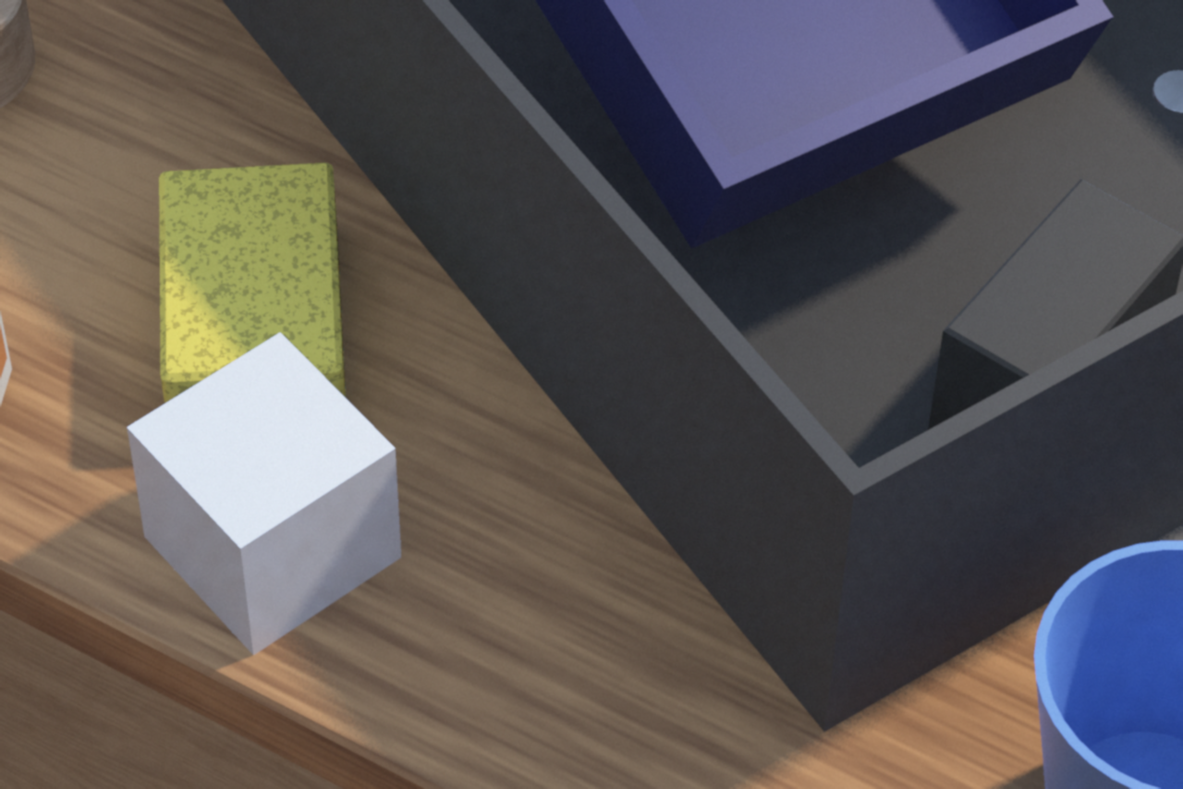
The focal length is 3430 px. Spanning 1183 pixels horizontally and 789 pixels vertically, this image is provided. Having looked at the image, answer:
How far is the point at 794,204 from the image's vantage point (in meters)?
1.135

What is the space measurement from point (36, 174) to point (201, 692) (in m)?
0.207

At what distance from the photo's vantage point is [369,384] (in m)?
1.092

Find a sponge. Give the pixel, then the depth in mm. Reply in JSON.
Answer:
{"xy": [248, 269], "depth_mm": 1077}

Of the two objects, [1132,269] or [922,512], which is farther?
[1132,269]

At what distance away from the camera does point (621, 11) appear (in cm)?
102.7

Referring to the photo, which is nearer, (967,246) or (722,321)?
(722,321)

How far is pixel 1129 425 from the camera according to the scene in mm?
989

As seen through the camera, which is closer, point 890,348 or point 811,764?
point 811,764

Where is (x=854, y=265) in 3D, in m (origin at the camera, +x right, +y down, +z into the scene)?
(0.086, -0.042, 1.119)

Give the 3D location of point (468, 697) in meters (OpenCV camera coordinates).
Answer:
(-0.037, 0.090, 1.021)

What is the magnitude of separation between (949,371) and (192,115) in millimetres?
286

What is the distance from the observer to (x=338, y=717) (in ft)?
3.334

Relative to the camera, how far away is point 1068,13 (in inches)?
41.86

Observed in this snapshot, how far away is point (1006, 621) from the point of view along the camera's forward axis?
3.397 ft

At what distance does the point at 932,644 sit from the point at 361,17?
267mm

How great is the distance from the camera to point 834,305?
1.109m

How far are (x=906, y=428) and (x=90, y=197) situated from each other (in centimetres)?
28.2
